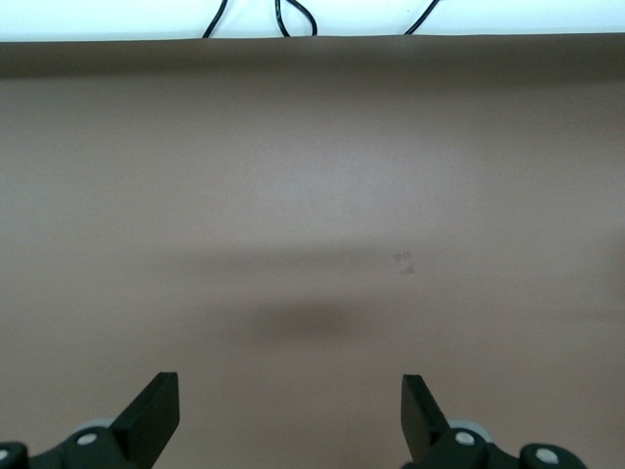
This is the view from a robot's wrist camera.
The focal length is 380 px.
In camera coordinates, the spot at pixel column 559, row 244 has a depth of 47 cm.
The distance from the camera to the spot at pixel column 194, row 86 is 46 cm.
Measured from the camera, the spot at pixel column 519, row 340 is 48 cm away.
